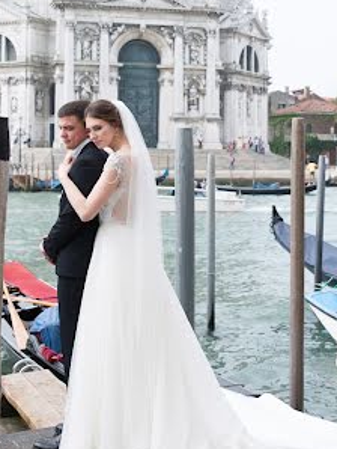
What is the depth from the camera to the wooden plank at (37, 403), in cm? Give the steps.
Opposite edges: (1, 393), (65, 393)
Real size across the view ≈ 30.1 cm
Apparent size = 65 - 1 = 64 px
Focal length ≈ 950 px
Depth = focal length * real size / apparent size = 950 * 30.1 / 64 = 446.8 cm
